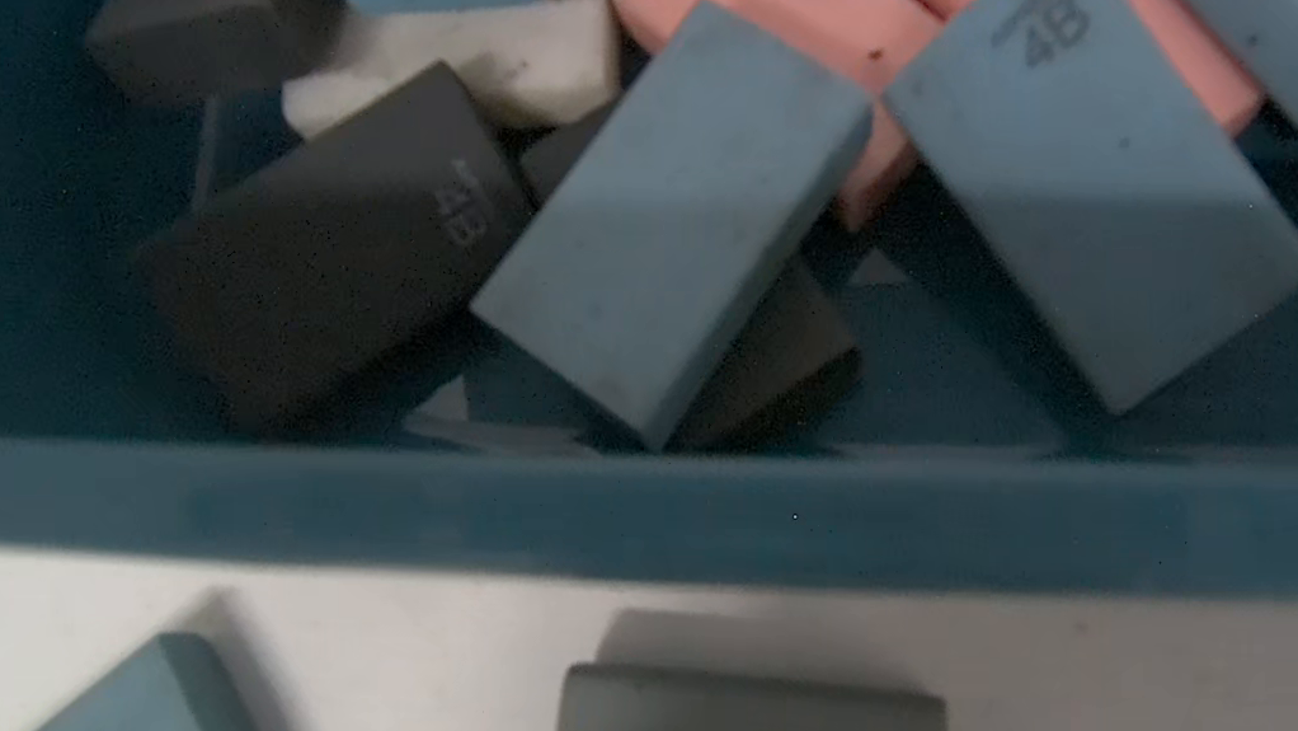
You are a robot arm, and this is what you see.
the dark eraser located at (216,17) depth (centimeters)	9.9
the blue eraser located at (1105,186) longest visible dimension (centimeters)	4.2
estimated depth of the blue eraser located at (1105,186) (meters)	0.089
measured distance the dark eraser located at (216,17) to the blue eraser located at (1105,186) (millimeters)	101
